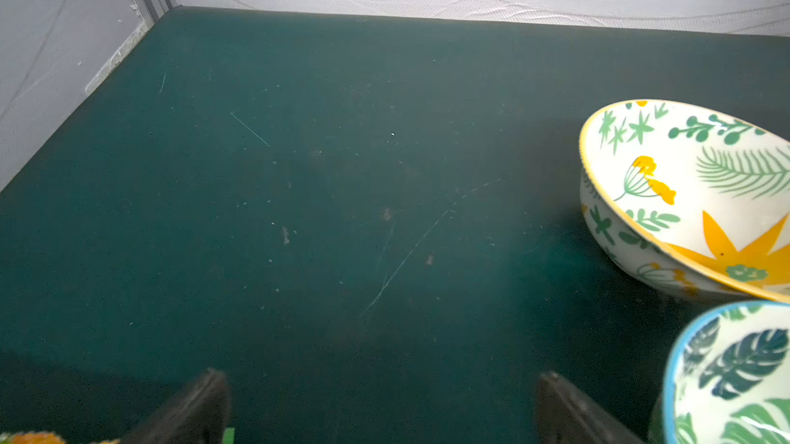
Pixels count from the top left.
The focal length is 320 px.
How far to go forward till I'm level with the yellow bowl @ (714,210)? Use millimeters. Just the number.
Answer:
103
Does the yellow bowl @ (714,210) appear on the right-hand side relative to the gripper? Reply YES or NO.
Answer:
YES
